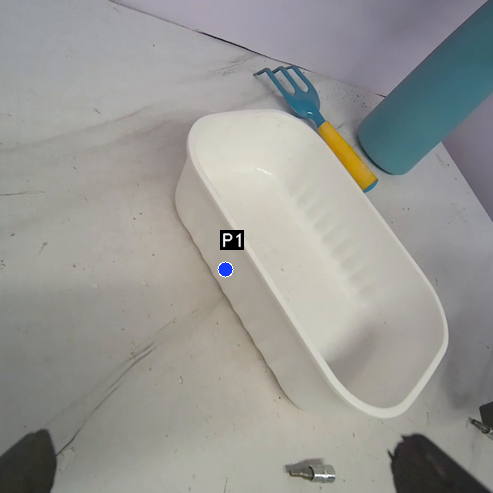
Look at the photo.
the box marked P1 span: 10 in
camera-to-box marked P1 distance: 11 in
